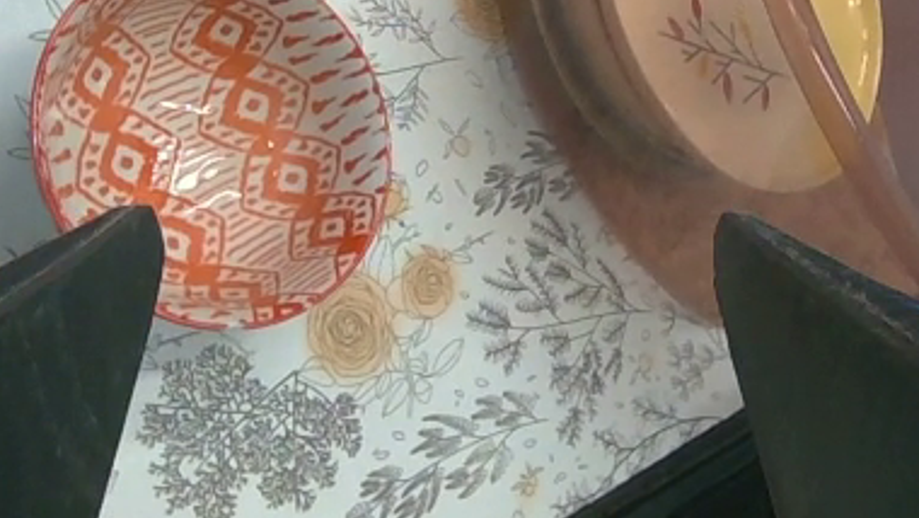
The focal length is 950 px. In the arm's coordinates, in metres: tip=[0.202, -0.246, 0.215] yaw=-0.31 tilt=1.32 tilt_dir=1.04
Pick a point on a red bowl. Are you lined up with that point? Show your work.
Red bowl: at (209, 136)
Going straight down, the gripper lands at: (17, 343)
Offset right in the picture ≈ 0.049 m
Offset up in the picture ≈ 0.073 m
Picture right, in the arm's axes = (cos(yaw), sin(yaw)) = (cos(-0.31), sin(-0.31)) = (0.952, -0.305)
Picture up, in the arm's axes = (-sin(yaw), cos(yaw)) = (0.305, 0.952)
Move = offset right · picture right + offset up · picture up = 0.049 · (0.952, -0.305) + 0.073 · (0.305, 0.952) = (0.069, 0.055) m
Goal = tip + move = (0.202, -0.246) + (0.069, 0.055) = (0.271, -0.191) m
Length of the move = √(0.069² + 0.055²) = 0.088 m
Lined up (within 0.02 m)? 0.088 ≥ 0.02, so no
